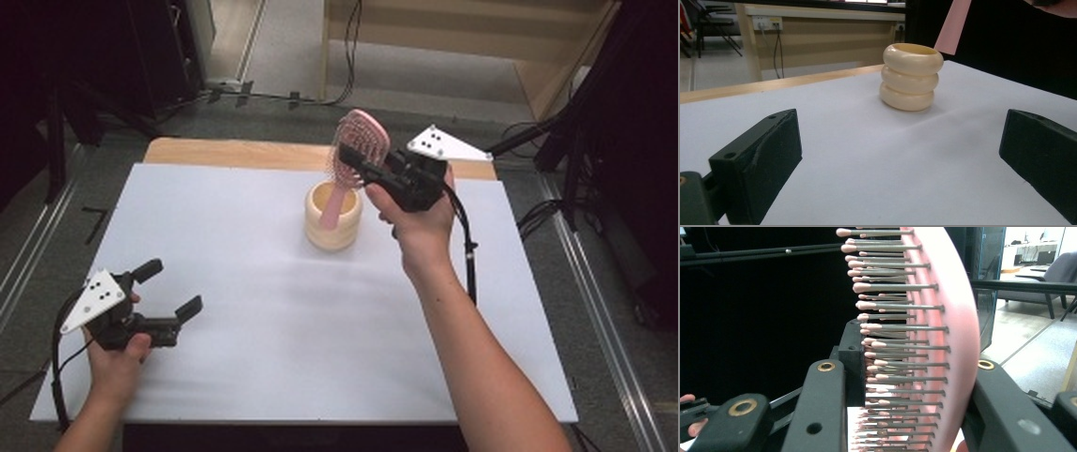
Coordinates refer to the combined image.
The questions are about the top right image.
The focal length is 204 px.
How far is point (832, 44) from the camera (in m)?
1.636
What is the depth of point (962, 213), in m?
0.192
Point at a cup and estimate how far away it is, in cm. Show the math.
Location: (910, 77)
Opposite edges: (881, 73), (937, 80)
Apparent size = √((937 − 881)² + (80 − 73)²) = 56 px
True size ≈ 9.5 cm
Distance from the camera = focal length × true size / apparent size = 204 × 9.5 / 56 = 34.6 cm
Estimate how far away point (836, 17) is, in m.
1.503
